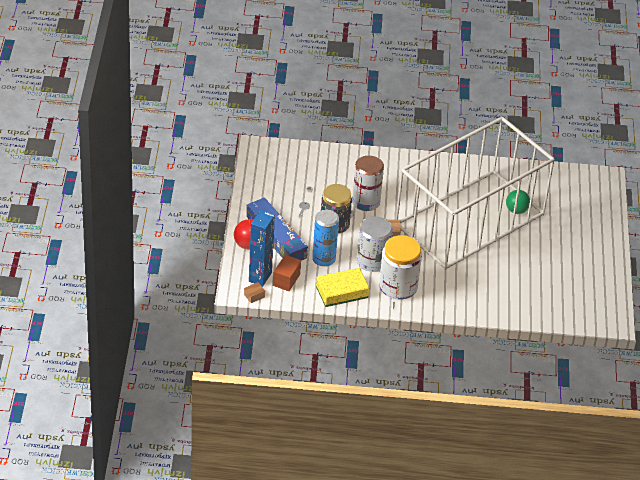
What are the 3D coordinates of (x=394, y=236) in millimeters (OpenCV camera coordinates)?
(163, -8, 4339)

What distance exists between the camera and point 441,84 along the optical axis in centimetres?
595.4

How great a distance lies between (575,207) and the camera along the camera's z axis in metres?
4.62

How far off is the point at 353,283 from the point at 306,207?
0.943ft

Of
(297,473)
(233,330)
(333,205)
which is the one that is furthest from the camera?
(233,330)

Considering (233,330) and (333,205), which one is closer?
(333,205)

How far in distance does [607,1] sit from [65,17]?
5.605ft

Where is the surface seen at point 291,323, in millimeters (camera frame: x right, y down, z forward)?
(-75, 221, 5232)

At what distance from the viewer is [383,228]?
14.350 feet

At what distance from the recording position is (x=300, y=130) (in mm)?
5774

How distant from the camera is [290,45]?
604.6 cm

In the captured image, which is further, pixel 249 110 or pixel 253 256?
pixel 249 110

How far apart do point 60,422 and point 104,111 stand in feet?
3.47

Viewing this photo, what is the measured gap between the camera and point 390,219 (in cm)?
450.3

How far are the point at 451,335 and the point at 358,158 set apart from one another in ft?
2.88

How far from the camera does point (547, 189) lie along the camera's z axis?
4531mm

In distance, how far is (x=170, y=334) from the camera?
5182 millimetres
